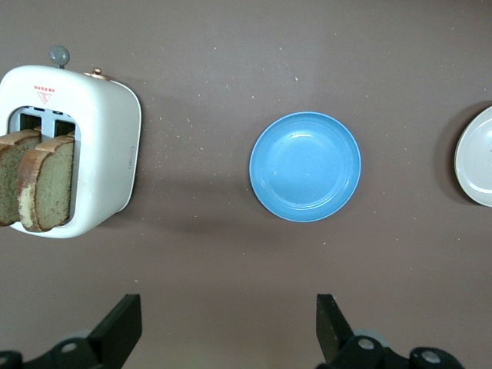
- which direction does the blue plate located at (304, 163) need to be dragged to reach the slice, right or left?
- Left
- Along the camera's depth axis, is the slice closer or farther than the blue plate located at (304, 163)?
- Closer
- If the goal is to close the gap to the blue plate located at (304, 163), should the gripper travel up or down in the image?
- Up
